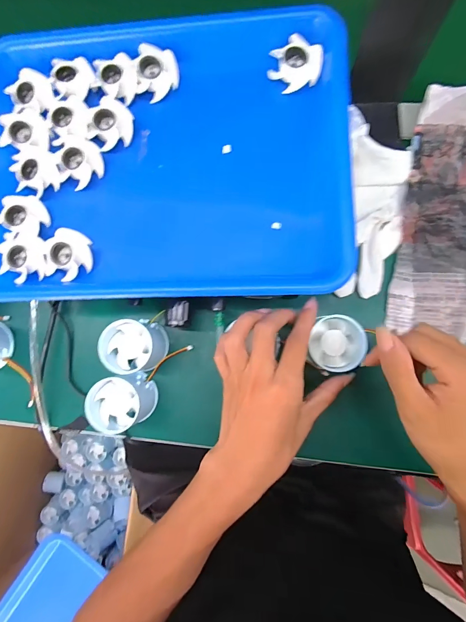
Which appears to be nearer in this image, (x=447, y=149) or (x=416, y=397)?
(x=416, y=397)

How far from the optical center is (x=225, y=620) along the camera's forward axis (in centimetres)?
25.6

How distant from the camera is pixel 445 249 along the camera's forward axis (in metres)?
0.332

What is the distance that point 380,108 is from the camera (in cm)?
34.9

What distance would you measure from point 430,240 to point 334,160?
14.2cm

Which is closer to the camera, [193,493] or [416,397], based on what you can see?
[416,397]

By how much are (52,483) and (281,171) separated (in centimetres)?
104.7

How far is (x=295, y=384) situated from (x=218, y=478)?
10.5 cm

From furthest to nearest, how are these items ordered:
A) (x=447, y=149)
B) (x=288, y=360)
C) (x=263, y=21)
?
(x=447, y=149) > (x=263, y=21) > (x=288, y=360)

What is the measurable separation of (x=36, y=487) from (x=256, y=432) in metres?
0.940

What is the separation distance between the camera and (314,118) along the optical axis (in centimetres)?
28.8

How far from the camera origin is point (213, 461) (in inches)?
10.92

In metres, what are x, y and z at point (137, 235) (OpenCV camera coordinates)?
(-0.091, -0.073, 0.312)

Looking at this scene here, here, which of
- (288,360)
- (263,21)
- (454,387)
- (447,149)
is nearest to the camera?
(454,387)

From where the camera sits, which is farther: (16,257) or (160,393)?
(160,393)

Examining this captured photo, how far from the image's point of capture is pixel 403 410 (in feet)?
0.757

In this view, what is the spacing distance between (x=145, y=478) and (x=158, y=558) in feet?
0.845

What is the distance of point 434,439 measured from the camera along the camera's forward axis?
0.726 feet

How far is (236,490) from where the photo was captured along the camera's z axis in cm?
25.8

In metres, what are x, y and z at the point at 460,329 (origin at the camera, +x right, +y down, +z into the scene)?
(0.230, 0.019, 0.327)

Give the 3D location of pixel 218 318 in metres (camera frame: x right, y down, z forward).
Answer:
(-0.015, 0.008, 0.331)

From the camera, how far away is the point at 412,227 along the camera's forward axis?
1.109ft

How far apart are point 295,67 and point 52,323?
1.155 feet
